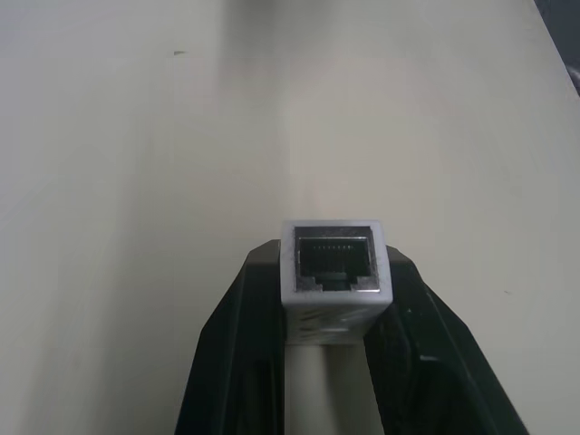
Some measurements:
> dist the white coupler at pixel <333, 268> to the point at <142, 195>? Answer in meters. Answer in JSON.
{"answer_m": 0.070}
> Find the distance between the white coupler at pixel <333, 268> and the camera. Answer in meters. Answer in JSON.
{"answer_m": 0.069}
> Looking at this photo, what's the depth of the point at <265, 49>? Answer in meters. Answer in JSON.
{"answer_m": 0.142}
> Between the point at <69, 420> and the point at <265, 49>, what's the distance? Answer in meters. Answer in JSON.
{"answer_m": 0.136}
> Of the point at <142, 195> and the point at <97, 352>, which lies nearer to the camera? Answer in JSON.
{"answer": "point at <97, 352>"}
